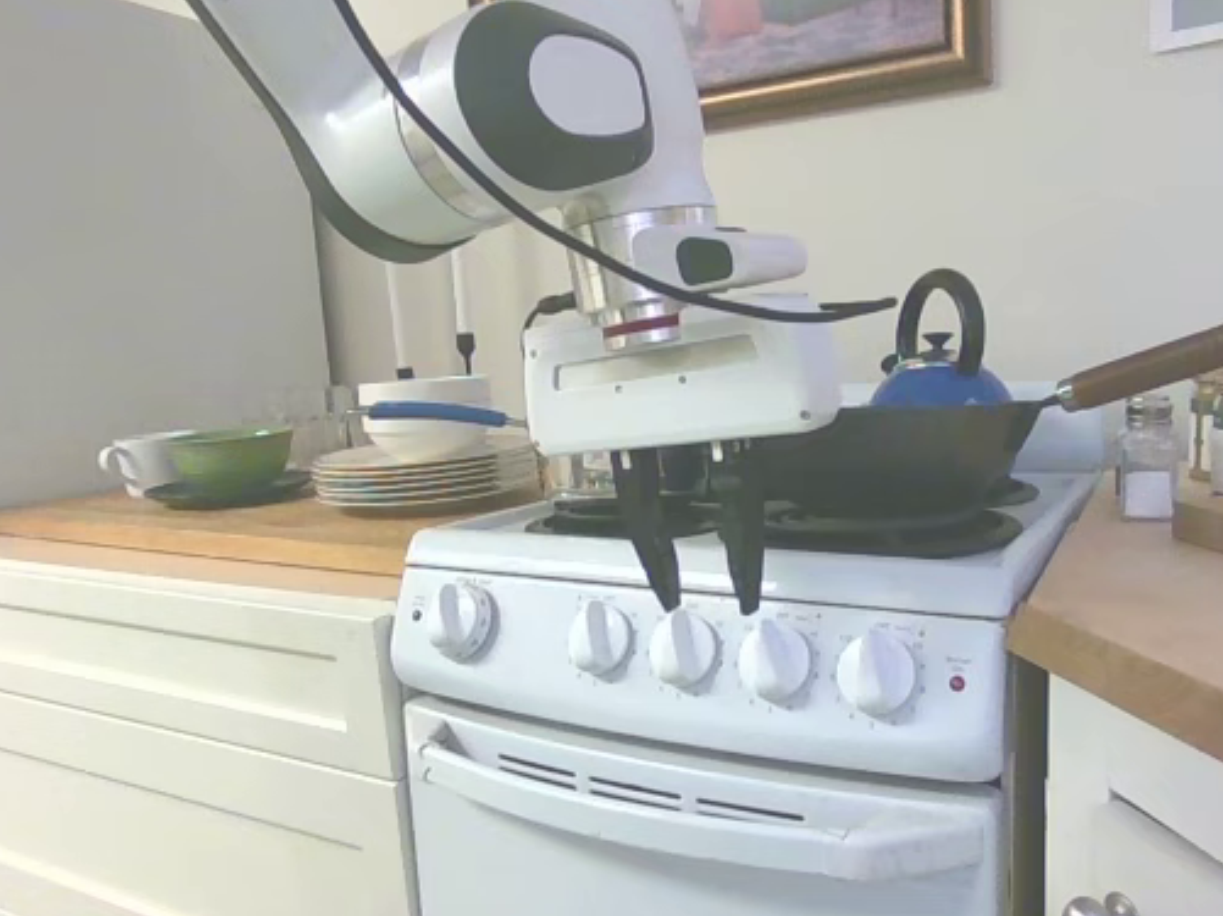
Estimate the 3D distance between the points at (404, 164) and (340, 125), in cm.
5.1
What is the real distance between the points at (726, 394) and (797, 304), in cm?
6.1
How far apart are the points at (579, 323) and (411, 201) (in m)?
0.12
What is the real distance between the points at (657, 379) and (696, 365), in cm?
2.6
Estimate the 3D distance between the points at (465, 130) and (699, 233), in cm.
13.6
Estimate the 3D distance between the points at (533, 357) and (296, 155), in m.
0.17
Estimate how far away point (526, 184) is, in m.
0.44
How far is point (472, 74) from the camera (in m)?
0.41
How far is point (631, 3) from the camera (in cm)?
49.2
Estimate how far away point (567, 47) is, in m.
0.43
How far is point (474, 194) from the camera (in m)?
0.45
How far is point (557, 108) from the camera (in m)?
0.43
